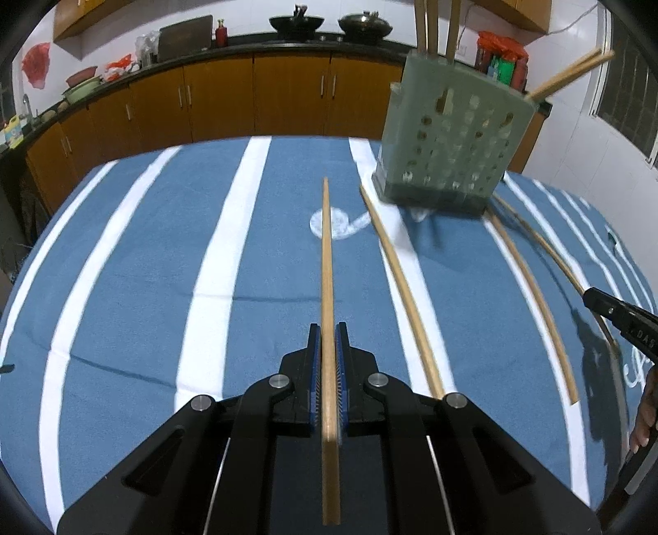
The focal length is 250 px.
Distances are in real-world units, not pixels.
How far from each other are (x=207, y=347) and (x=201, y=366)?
0.040ft

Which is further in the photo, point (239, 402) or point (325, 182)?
point (325, 182)

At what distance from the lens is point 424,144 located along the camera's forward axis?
18.3 cm

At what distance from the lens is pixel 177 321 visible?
0.137 meters

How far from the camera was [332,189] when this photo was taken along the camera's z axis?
9.31 inches

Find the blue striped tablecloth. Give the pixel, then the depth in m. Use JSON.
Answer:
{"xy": [164, 255], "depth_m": 0.168}

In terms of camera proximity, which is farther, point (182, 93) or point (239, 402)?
point (182, 93)

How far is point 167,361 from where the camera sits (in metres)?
0.119

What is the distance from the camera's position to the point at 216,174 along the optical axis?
0.789 ft

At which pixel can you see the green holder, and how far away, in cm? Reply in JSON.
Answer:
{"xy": [450, 139], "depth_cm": 17.7}

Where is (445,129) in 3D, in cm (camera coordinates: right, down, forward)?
(9.6, -11.2, 17.0)

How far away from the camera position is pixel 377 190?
24.1 cm

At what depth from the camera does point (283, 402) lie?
7.1cm

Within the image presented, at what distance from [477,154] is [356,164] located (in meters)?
0.137

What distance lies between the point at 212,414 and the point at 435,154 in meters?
0.230

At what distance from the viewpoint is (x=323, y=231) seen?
7.26 inches

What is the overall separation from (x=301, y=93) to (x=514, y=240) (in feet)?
4.087

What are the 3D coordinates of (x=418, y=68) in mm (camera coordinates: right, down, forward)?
(64, -140, 130)

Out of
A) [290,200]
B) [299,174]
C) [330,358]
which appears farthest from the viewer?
[299,174]

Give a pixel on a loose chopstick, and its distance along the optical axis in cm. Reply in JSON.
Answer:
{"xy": [401, 288], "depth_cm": 16.7}
